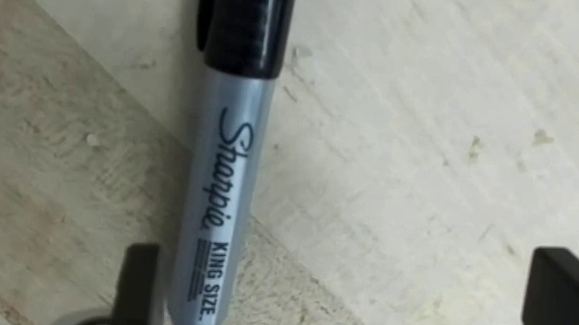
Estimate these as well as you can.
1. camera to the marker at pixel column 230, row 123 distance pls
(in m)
0.197
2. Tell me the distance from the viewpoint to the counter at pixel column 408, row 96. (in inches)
8.7
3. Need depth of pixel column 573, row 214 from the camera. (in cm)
24.2
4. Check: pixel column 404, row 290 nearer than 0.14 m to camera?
No.
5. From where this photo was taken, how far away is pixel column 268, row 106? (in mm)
202
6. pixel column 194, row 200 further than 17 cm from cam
Yes.
